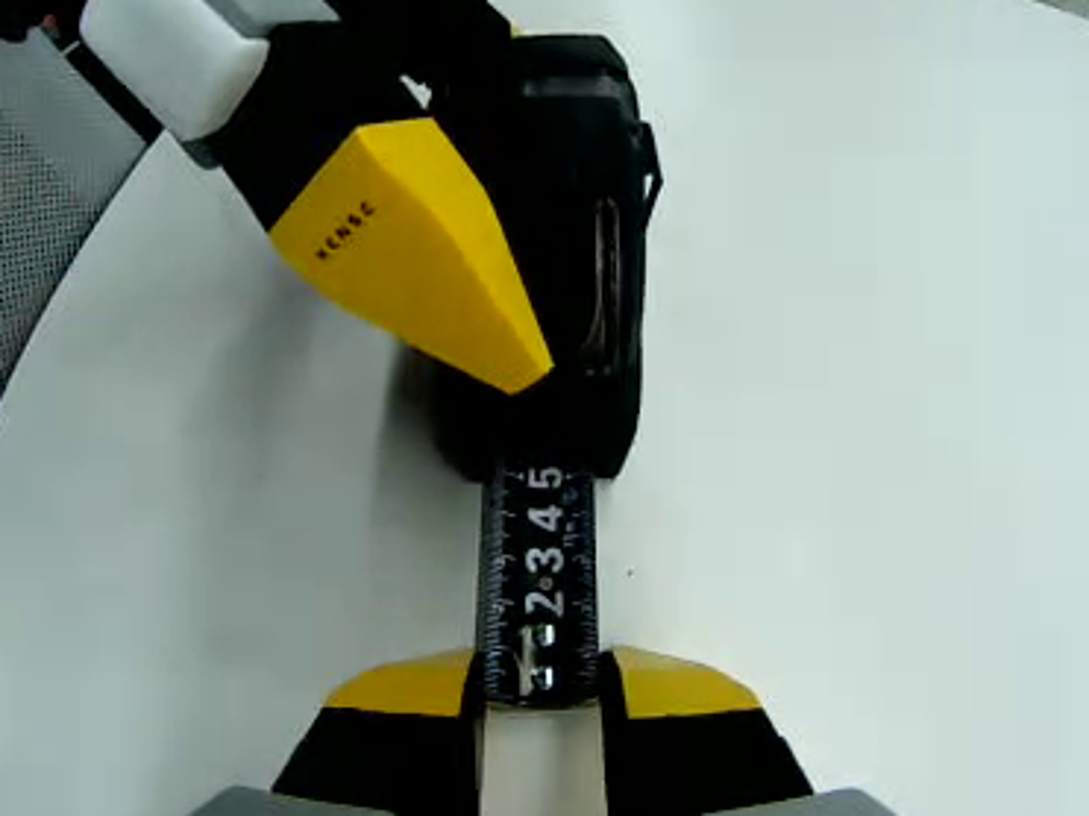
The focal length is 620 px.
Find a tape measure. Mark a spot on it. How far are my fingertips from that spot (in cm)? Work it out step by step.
Where the fingertips would meet: pixel (543, 646), depth ≈ 12.5 cm
Tape measure: pixel (538, 606), depth ≈ 11.5 cm
Forward = object depth - fingertip depth = 11.5 - 12.5 = -1.0 cm
Right of the fingertips ≈ -0.1 cm
Down from the fingertips ≈ -1.4 cm
Total distance = sqrt(forward^2 + right^2 + down^2) = sqrt((-1.0)^2 + (-0.1)^2 + (-1.4)^2) = 1.7 cm
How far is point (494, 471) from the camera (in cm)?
13.8
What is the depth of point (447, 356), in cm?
10.1
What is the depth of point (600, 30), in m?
0.305
